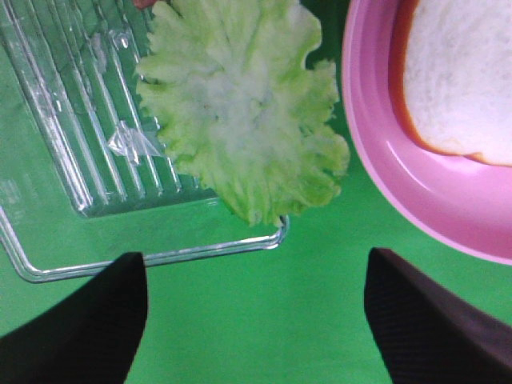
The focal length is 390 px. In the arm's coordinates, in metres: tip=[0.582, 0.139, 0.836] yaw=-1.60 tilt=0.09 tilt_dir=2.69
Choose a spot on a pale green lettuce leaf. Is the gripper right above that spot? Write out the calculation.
Pale green lettuce leaf: at (241, 108)
Going straight down, the gripper lands at: (257, 194)
Offset right in the picture ≈ -0.008 m
Offset up in the picture ≈ 0.037 m
Picture right, in the arm's axes = (cos(yaw), sin(yaw)) = (cos(-1.60), sin(-1.60)) = (-0.029, -1.000)
Picture up, in the arm's axes = (-sin(yaw), cos(yaw)) = (1.000, -0.029)
Move = offset right · picture right + offset up · picture up = -0.008 · (-0.029, -1.000) + 0.037 · (1.000, -0.029) = (0.037, 0.007) m
Goal = tip + move = (0.582, 0.139) + (0.037, 0.007) = (0.619, 0.146) m
Distance to move = √(0.037² + 0.007²) = 0.038 m
Lined up (within 0.02 m)? 0.038 ≥ 0.02, so no
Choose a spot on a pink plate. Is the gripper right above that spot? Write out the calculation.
Pink plate: at (456, 198)
Going straight down, the gripper lands at: (257, 194)
Offset right in the picture ≈ 0.102 m
Offset up in the picture ≈ -0.015 m
Picture right, in the arm's axes = (cos(yaw), sin(yaw)) = (cos(-1.60), sin(-1.60)) = (-0.029, -1.000)
Picture up, in the arm's axes = (-sin(yaw), cos(yaw)) = (1.000, -0.029)
Move = offset right · picture right + offset up · picture up = 0.102 · (-0.029, -1.000) + (-0.015) · (1.000, -0.029) = (-0.018, -0.102) m
Goal = tip + move = (0.582, 0.139) + (-0.018, -0.102) = (0.564, 0.037) m
Distance to move = √((-0.018)² + (-0.102)²) = 0.104 m
Lined up (within 0.02 m)? 0.104 ≥ 0.02, so no
